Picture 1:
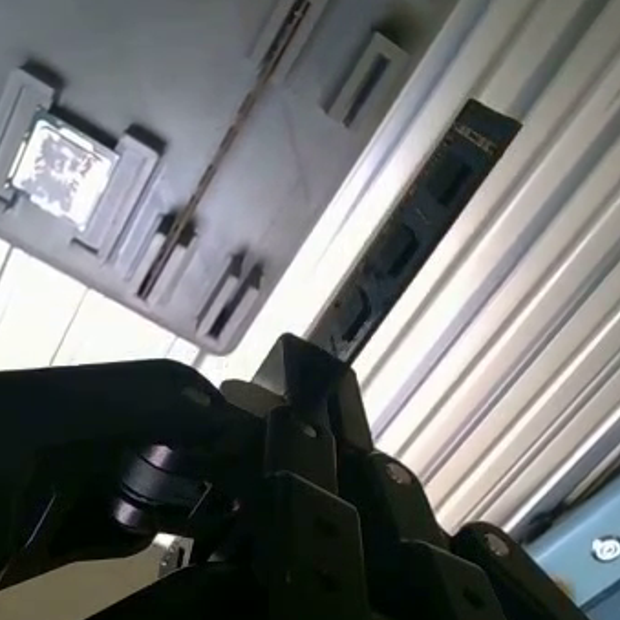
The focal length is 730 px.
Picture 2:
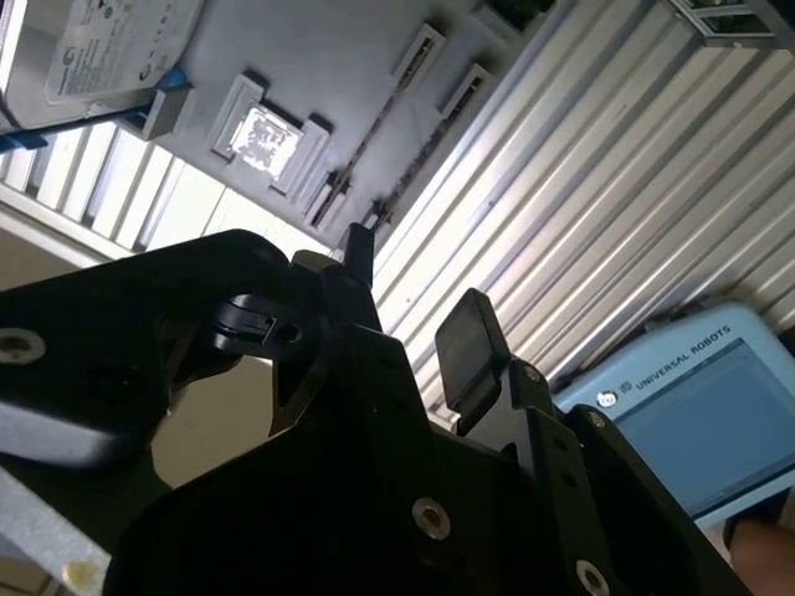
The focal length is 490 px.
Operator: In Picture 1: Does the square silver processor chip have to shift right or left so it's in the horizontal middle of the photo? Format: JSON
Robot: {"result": "right"}
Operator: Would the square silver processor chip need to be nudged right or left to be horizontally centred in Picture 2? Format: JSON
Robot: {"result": "right"}
